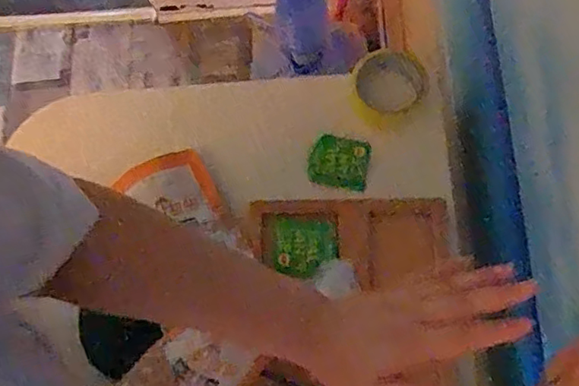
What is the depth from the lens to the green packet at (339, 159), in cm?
74.2
